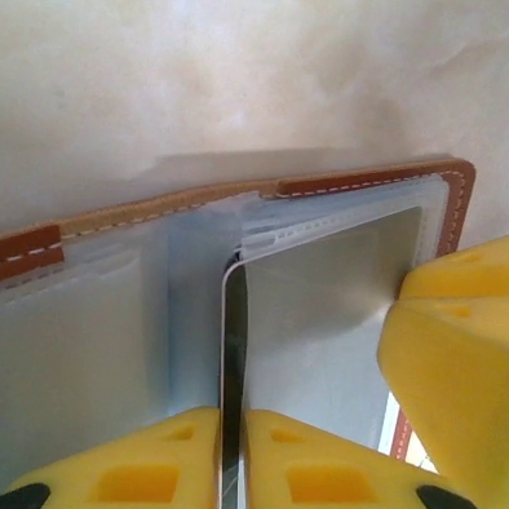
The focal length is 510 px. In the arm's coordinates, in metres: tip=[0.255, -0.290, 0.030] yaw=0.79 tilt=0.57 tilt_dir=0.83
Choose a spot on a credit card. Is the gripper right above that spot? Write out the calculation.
Credit card: at (322, 321)
Where the gripper would land: (204, 398)
Offset right in the image ~ 0.032 m
Offset up in the image ~ 0.008 m
Image right, in the arm's axes = (cos(yaw), sin(yaw)) = (cos(0.79), sin(0.79)) = (0.704, 0.710)
Image up, in the arm's axes = (-sin(yaw), cos(yaw)) = (-0.710, 0.704)
Move = offset right * image right + offset up * image up = 0.032 * (0.704, 0.710) + 0.008 * (-0.710, 0.704) = (0.017, 0.028) m
New position = tip + move = (0.255, -0.290) + (0.017, 0.028) = (0.272, -0.262) m
Distance to move = sqrt(0.017**2 + 0.028**2) = 0.033 m
Lined up (within 0.02 m)? 0.033 >= 0.02, so no
